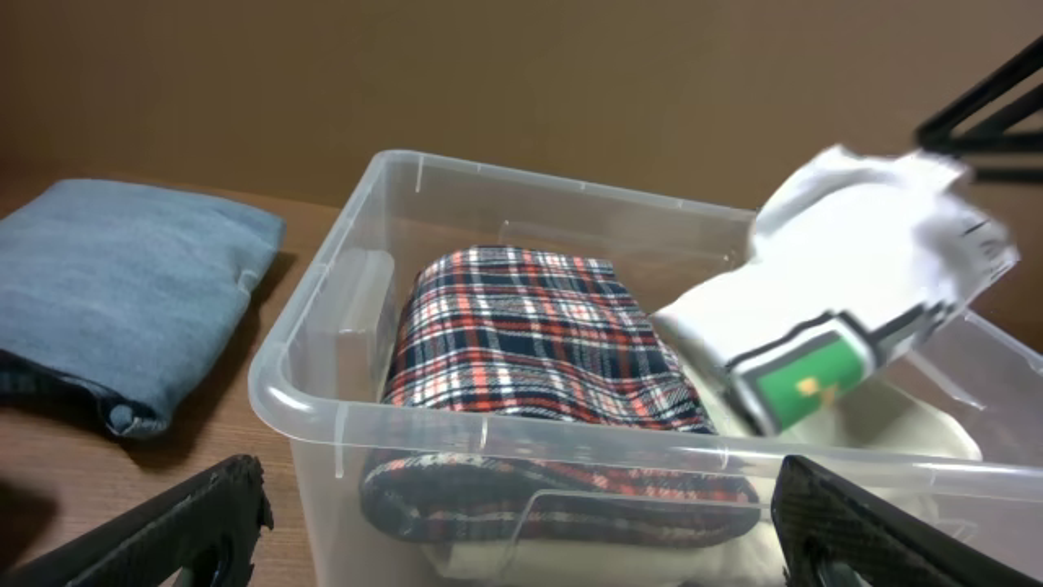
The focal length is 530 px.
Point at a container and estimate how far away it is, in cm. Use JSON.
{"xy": [326, 428], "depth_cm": 15.9}
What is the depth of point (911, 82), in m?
0.55
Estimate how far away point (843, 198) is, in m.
0.31
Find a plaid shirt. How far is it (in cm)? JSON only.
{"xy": [522, 353], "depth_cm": 27.3}
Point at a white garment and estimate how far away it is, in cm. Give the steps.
Position in the image: (848, 279)
Opposite edges: (771, 197), (902, 354)
Size in pixels = sqrt((902 - 771)^2 + (354 - 197)^2) = 204 px
Actual size ≈ 12.2 cm
Depth = focal length * actual size / size in pixels = 530 * 12.2 / 204 = 31.7 cm
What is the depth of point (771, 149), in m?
0.58
